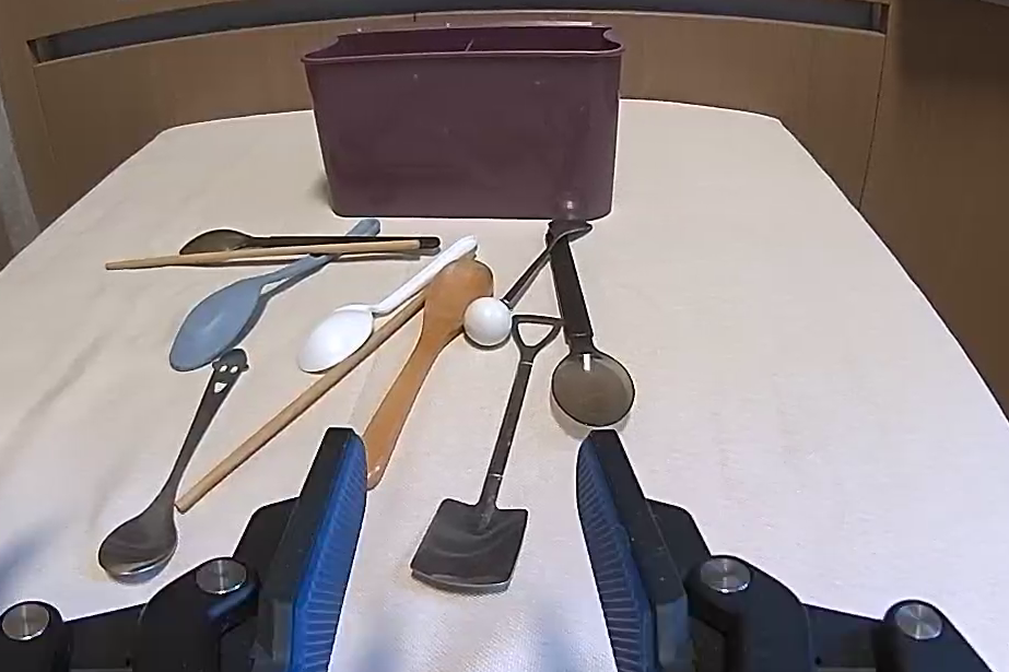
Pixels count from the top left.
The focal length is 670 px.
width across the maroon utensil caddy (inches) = 7.0
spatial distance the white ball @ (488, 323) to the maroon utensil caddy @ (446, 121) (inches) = 5.4
